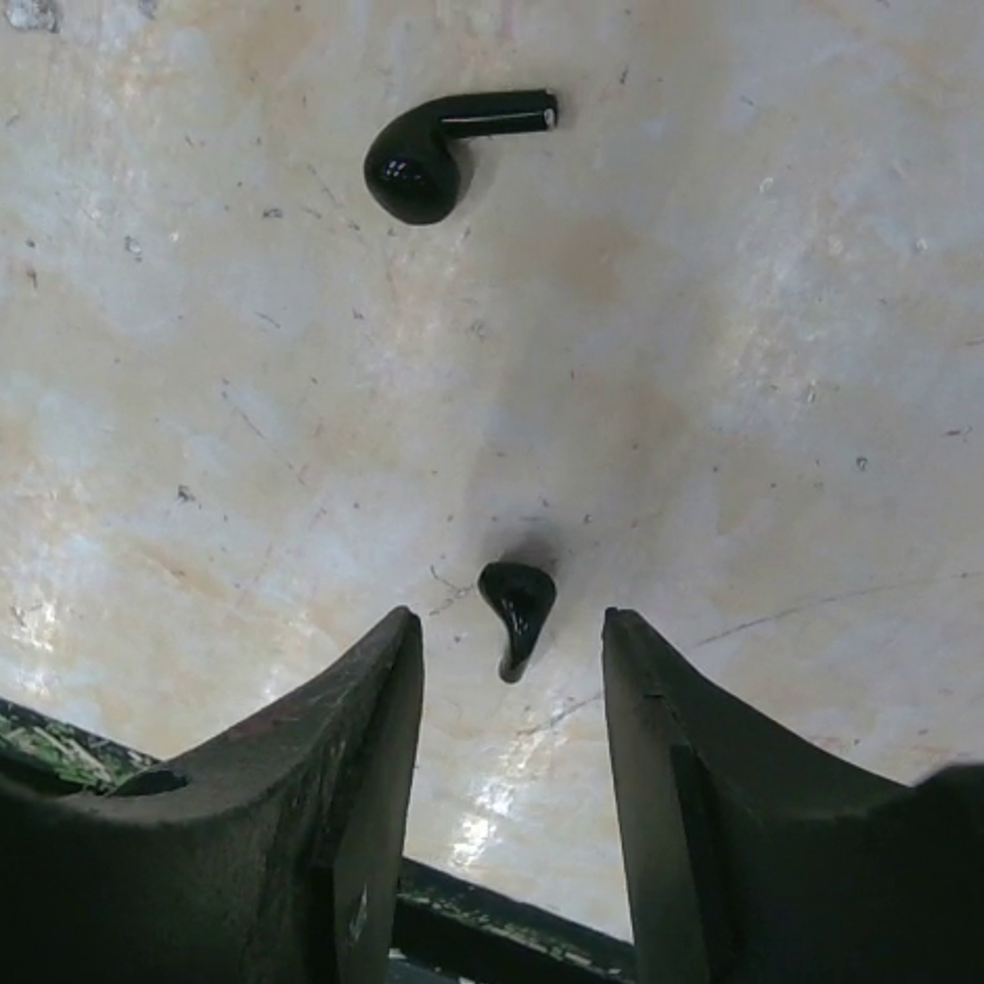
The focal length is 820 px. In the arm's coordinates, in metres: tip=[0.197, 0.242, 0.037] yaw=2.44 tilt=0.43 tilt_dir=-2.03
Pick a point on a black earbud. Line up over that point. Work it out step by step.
Black earbud: pixel (409, 162)
Going straight down, the gripper lands at: (530, 560)
Offset right in the image ≈ -0.019 m
Offset up in the image ≈ 0.075 m
Image right, in the arm's axes = (cos(yaw), sin(yaw)) = (cos(2.44), sin(2.44)) = (-0.764, 0.645)
Image up, in the arm's axes = (-sin(yaw), cos(yaw)) = (-0.645, -0.764)
Move = offset right × image right + offset up × image up = -0.019 × (-0.764, 0.645) + 0.075 × (-0.645, -0.764) = (-0.034, -0.070) m
New position = tip + move = (0.197, 0.242) + (-0.034, -0.070) = (0.163, 0.172) m
Length of the move = √((-0.034)² + (-0.070)²) = 0.078 m
Lined up already (within 0.02 m)? 0.078 ≥ 0.02, so no
